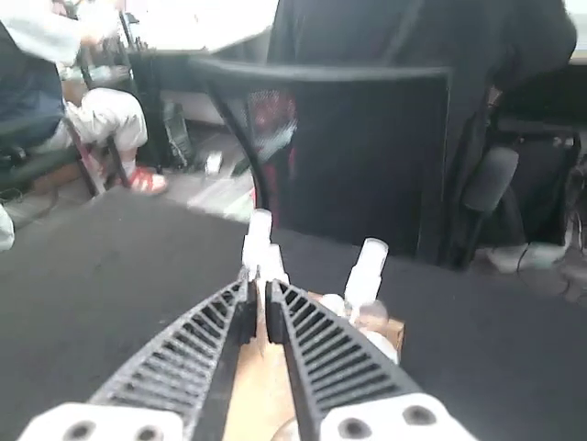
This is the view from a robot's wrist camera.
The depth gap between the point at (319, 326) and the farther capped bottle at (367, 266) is 199 mm.
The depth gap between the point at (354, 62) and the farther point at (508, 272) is 763 mm.
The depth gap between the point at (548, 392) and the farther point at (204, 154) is 2175 mm.
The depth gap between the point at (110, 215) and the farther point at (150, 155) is 1657 mm.
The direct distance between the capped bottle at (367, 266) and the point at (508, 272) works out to 1324 mm.
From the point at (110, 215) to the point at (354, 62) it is 452 mm.
